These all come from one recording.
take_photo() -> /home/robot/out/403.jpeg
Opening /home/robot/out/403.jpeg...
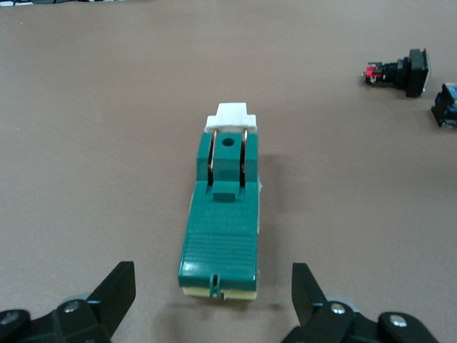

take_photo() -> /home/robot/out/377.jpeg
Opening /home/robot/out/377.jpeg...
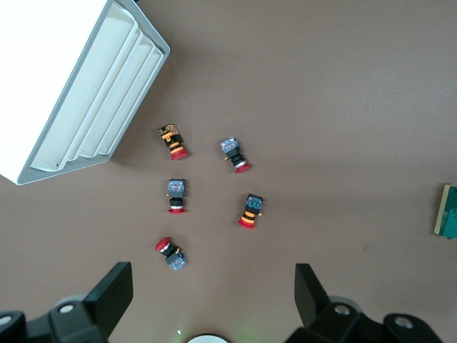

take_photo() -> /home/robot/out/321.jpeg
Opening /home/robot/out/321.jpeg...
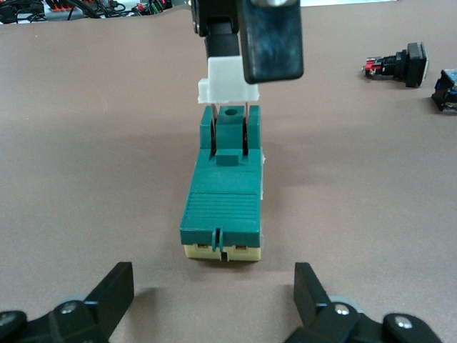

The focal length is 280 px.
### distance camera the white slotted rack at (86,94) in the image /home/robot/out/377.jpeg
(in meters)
Maybe 0.394 m.

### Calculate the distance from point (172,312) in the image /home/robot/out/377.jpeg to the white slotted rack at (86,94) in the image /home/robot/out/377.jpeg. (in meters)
Best guess: 0.570 m.

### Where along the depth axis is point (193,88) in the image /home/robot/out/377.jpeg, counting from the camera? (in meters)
I'd say 0.614 m.

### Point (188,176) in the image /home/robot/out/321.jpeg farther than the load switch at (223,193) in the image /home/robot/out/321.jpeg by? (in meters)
0.058 m, approximately.

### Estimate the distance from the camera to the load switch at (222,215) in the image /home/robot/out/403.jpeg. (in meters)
Roughly 0.172 m from the viewpoint.

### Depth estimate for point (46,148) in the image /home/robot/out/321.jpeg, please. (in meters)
Roughly 0.259 m.

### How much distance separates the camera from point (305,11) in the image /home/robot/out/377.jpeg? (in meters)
About 0.587 m from the camera.

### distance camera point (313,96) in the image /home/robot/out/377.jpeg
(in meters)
About 0.617 m.

